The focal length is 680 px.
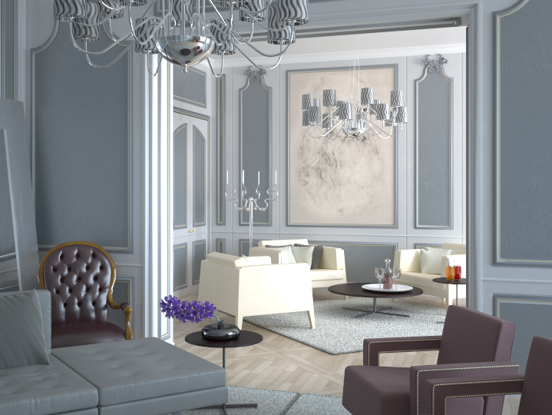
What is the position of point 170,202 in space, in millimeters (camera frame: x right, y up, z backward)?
(-747, 35, -4762)

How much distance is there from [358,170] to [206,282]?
103 inches

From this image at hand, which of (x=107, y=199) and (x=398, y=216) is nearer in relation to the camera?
(x=107, y=199)

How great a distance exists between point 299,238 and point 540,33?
14.9 ft

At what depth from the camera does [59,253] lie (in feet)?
14.4

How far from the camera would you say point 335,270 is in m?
7.19

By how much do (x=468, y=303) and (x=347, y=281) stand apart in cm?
388

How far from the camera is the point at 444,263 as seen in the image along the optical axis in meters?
6.47

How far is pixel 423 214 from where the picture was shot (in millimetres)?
7622

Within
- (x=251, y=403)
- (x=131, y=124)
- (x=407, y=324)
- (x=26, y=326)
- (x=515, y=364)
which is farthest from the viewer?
(x=407, y=324)

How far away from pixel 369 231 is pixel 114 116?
3.96 m

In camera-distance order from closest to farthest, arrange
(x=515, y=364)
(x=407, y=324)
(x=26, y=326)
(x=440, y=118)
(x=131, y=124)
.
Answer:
(x=515, y=364), (x=26, y=326), (x=131, y=124), (x=407, y=324), (x=440, y=118)

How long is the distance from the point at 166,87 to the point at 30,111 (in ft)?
3.32

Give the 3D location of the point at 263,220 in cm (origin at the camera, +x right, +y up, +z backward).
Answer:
(-15, -16, -813)

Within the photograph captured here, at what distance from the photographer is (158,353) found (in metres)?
3.33

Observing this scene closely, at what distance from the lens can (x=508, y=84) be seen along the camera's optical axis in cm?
390

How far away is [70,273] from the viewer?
4370 mm

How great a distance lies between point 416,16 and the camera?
13.3ft

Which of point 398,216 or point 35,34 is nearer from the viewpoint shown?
point 35,34

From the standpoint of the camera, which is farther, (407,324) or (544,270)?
(407,324)

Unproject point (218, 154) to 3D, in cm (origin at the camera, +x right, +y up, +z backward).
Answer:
(-70, 64, -826)

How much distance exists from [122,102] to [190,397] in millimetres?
2330

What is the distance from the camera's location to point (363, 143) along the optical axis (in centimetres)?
778
